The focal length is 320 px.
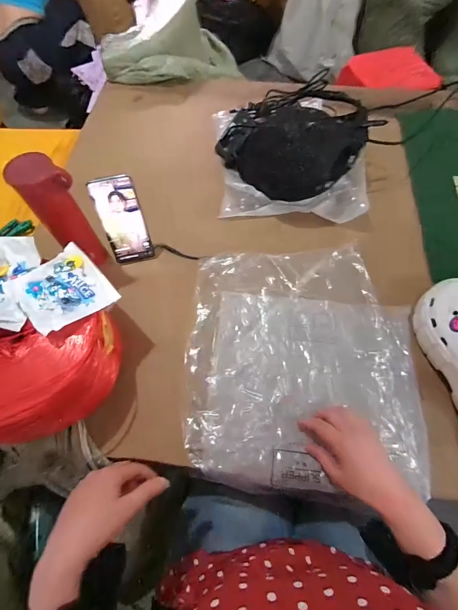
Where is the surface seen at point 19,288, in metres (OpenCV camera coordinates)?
(-0.295, -0.023, 0.447)

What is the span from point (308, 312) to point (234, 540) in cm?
42.2

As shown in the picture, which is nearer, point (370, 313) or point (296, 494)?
point (296, 494)

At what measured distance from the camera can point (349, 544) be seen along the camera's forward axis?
539mm

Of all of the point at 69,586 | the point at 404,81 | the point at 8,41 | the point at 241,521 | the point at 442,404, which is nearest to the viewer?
the point at 69,586

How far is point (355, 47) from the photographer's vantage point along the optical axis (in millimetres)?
2004

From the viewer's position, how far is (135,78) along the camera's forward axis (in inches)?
36.25

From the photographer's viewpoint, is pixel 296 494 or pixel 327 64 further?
pixel 327 64

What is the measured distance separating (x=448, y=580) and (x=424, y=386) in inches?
10.00

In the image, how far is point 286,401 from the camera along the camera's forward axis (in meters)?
0.505

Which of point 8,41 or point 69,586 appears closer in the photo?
point 69,586

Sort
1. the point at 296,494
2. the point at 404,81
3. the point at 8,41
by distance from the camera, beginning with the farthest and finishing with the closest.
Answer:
1. the point at 8,41
2. the point at 404,81
3. the point at 296,494

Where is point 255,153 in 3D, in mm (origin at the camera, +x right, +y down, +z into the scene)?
(59, -342, 715)

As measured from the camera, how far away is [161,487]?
1.293 feet

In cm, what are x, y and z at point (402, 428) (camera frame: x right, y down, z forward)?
(25.5, 18.1, 46.6)

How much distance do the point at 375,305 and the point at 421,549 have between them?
1.151 feet

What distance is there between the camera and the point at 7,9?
1.592 metres

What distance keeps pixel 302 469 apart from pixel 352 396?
13.6cm

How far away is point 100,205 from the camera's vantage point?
1.815 feet

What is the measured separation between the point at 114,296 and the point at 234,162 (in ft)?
1.490

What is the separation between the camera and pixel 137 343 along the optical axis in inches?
22.31

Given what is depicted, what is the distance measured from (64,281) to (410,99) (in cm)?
98.6

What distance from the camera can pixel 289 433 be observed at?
1.593 ft
